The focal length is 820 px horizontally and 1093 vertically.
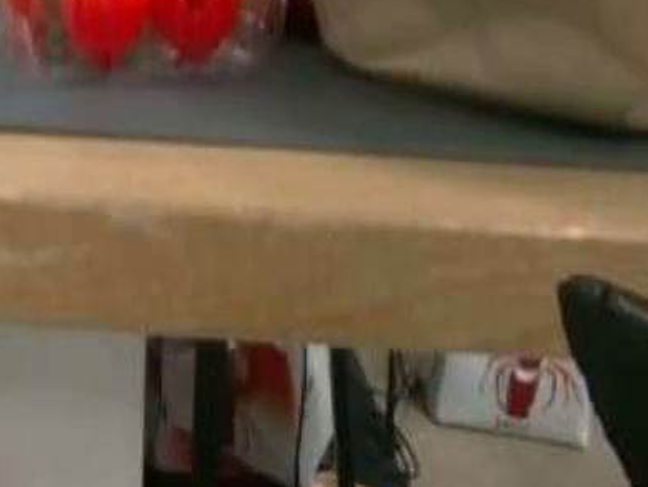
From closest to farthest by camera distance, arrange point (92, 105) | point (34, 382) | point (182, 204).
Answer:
point (182, 204) < point (92, 105) < point (34, 382)

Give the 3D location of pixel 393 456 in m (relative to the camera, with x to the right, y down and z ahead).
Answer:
(0.117, 0.269, 1.410)

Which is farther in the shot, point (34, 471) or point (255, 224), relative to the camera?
point (34, 471)

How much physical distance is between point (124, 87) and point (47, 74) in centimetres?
2.2

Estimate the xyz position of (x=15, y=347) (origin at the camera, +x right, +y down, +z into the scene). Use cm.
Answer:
(-33.5, 8.7, 85.6)

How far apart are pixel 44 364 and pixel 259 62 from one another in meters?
0.693

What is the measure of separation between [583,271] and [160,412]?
3.667 feet

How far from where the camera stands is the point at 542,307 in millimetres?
175

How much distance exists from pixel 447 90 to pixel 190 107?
7.7cm

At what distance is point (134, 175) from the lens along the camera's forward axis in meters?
0.168

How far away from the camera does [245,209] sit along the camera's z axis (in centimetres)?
16.1

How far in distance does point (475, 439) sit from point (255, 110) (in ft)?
4.963

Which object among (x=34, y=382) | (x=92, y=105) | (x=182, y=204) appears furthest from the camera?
(x=34, y=382)

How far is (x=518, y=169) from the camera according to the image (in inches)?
7.98

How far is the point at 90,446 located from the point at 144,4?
0.752 metres

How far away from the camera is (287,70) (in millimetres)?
257

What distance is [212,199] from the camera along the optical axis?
162 mm

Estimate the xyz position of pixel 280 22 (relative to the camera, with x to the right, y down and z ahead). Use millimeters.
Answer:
(-12, -48, 242)

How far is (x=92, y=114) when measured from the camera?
0.196m

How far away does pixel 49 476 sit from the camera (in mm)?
902

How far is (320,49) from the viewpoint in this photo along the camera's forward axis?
0.290 metres

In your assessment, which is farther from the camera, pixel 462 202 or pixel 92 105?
pixel 92 105
